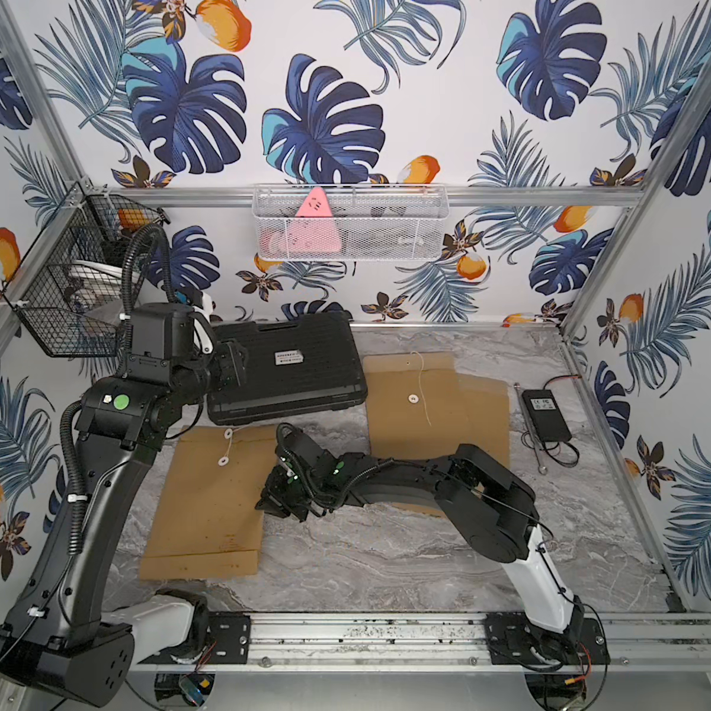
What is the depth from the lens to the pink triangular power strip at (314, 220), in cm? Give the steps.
Opposite edges: (314, 188), (314, 253)
Physical span ≈ 12.9 cm
Span in the image = 253 - 188 = 65 px
Focal length ≈ 440 px
Distance = focal length × physical span / span in the image = 440 × 12.9 / 65 = 87.3 cm
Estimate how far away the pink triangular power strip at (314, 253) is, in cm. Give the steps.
Opposite edges: (291, 253), (338, 253)
Physical span ≈ 9.6 cm
Span in the image = 338 - 291 = 47 px
Distance = focal length × physical span / span in the image = 440 × 9.6 / 47 = 89.9 cm
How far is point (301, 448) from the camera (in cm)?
73.3
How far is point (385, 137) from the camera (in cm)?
87.3
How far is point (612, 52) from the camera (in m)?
0.766
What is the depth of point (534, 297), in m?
1.216
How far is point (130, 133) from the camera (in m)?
0.868
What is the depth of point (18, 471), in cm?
76.8
